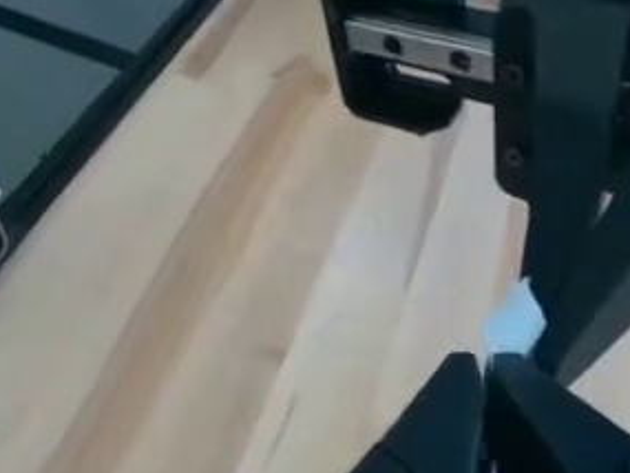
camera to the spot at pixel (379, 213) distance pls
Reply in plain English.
I'd estimate 417 millimetres.
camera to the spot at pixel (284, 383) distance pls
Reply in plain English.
I'd estimate 342 millimetres.
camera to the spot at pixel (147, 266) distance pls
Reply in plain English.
I'd estimate 376 millimetres.
